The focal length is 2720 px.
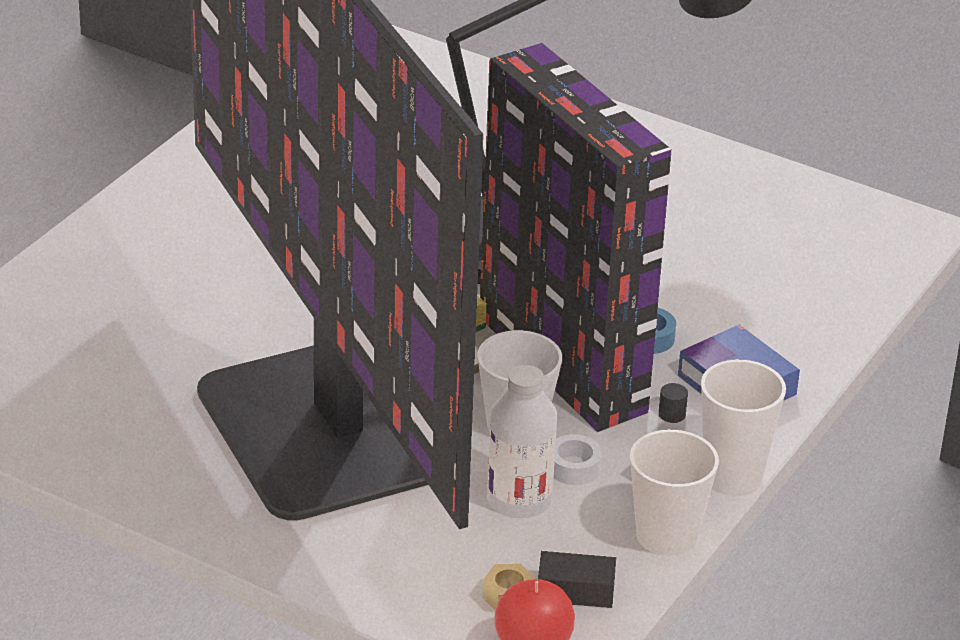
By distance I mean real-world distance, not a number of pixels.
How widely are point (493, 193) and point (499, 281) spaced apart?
0.09 metres

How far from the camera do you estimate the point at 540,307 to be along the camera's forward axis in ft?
8.18

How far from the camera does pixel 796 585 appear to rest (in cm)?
366.6

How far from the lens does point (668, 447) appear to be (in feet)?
7.70

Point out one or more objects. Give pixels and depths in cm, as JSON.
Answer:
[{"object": "monitor", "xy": [352, 246], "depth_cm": 224.6}, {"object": "cup", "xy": [671, 489], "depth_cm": 228.3}]

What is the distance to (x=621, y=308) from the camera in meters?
2.40

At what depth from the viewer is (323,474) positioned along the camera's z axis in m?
2.40

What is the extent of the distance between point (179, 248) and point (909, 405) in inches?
63.49

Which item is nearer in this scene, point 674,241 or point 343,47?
point 343,47

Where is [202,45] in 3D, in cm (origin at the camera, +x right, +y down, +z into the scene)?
(-25.6, -25.3, 250.3)

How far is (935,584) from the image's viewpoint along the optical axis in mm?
3676

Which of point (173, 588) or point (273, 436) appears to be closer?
point (273, 436)

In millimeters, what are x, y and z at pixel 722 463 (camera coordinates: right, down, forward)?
(213, 126, 2385)

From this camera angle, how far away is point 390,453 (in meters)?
2.42

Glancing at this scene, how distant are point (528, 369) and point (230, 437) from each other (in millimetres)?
295

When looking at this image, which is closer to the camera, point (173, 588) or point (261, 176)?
point (261, 176)

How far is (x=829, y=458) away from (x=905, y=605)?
1.029 ft

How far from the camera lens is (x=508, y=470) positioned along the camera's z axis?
234.6 centimetres
